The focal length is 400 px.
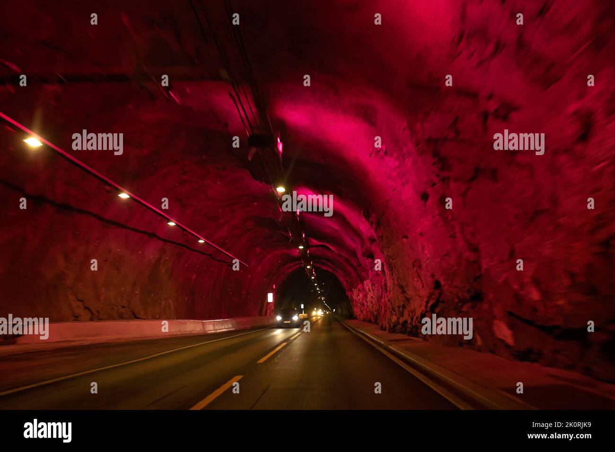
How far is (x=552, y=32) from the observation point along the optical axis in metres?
6.06

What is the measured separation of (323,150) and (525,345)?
8966 mm

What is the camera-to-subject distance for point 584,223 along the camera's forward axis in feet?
21.5

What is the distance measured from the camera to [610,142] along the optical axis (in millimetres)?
5820

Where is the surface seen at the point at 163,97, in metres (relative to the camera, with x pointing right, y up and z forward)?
(-4.10, 3.67, 11.57)

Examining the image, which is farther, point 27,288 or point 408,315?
point 408,315

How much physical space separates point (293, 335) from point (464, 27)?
18081 mm

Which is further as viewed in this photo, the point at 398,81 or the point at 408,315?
the point at 408,315

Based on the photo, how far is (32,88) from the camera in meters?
9.90

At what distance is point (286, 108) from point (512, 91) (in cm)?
638

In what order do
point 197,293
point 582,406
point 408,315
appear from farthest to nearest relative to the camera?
1. point 197,293
2. point 408,315
3. point 582,406

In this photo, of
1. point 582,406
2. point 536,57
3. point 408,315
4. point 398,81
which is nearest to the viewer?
point 582,406

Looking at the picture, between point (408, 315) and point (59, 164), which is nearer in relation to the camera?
point (59, 164)

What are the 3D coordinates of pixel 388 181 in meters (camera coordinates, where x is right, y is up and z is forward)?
(2.80, 1.55, 14.07)

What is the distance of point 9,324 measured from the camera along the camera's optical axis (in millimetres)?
12781

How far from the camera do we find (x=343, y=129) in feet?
41.0

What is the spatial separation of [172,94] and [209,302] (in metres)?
20.8

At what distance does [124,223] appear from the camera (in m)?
16.7

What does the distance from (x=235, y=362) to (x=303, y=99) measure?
7.28 meters

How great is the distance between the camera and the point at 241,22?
8.45 meters

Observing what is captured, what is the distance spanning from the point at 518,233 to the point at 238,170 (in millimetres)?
12385

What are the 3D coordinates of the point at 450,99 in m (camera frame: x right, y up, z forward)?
(3.16, 2.78, 8.94)

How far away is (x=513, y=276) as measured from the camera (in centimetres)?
885
